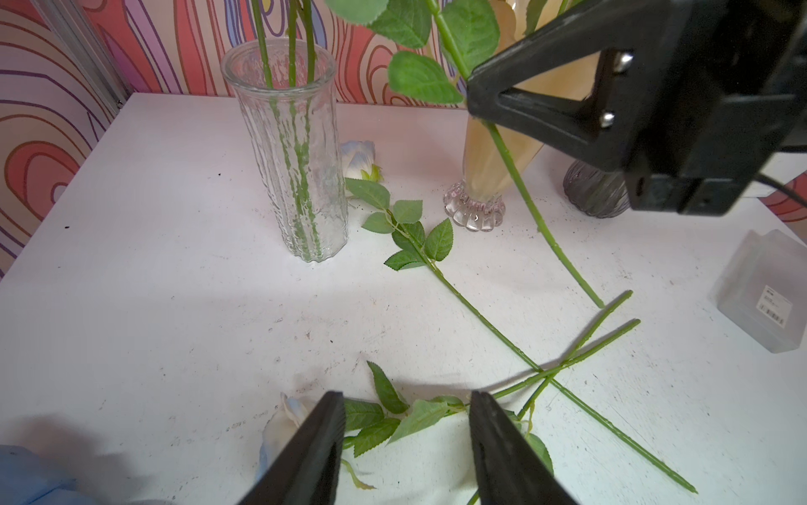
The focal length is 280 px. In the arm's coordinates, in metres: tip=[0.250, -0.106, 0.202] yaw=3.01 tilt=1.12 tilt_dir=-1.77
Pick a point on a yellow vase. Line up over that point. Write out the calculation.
Yellow vase: pixel (475, 205)
Going straight down, the gripper lands at: (378, 445)
Error right in the picture ≈ 0.118 m
Error up in the picture ≈ 0.261 m
Picture right, in the arm's axes = (cos(yaw), sin(yaw)) = (cos(3.01), sin(3.01)) = (-0.991, 0.131)
Picture up, in the arm's axes = (-sin(yaw), cos(yaw)) = (-0.131, -0.991)
Move = error right · picture right + error up · picture up = 0.118 · (-0.991, 0.131) + 0.261 · (-0.131, -0.991) = (-0.151, -0.243) m
New position = tip + move = (0.250, -0.106) + (-0.151, -0.243) = (0.099, -0.349) m
Distance to move = √((-0.151)² + (-0.243)²) = 0.286 m
Lined up before moving (within 0.02 m)? 0.286 ≥ 0.02, so no
